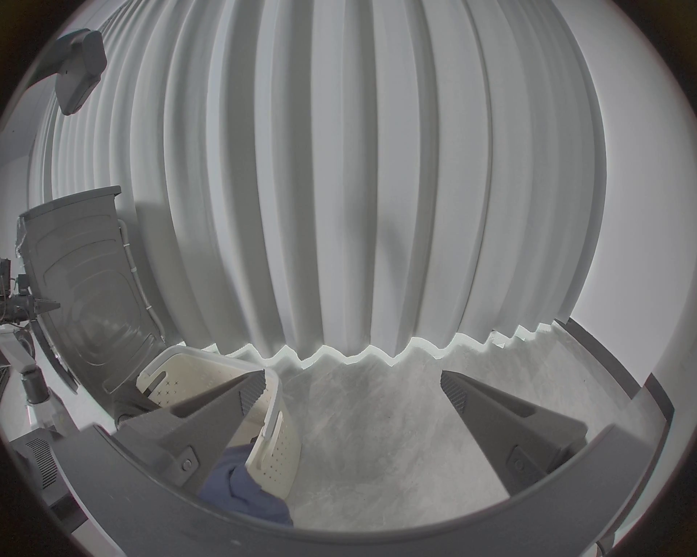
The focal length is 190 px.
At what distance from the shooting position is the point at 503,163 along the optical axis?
0.487m

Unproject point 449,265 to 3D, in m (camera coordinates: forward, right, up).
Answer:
(0.645, 0.370, 0.046)

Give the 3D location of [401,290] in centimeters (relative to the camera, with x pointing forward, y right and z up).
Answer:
(63.2, 18.0, -4.3)

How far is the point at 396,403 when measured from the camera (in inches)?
23.72

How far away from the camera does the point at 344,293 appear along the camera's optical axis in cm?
64.1

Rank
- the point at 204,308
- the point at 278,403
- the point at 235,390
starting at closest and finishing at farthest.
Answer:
1. the point at 235,390
2. the point at 278,403
3. the point at 204,308

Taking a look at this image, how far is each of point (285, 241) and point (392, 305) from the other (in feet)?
1.402

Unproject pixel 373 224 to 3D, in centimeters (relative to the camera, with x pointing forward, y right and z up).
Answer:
(59.4, 7.9, 17.4)

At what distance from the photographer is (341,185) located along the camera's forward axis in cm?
50.1

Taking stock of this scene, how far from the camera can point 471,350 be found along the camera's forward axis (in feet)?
2.633

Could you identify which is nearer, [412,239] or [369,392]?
[412,239]

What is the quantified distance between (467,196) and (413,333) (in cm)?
61.2

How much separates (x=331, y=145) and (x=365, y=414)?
87.1 cm

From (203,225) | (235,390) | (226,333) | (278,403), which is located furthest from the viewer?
(226,333)

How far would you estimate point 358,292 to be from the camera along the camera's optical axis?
2.123ft

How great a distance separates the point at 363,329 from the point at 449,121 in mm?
819

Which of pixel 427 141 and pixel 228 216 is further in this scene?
pixel 228 216

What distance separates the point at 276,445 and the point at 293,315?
429mm

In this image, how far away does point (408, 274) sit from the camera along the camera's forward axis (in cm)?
59.7

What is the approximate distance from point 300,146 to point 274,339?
74.9cm

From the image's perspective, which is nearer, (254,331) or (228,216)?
(228,216)

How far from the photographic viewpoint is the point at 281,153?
45.7cm

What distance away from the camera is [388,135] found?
470 millimetres
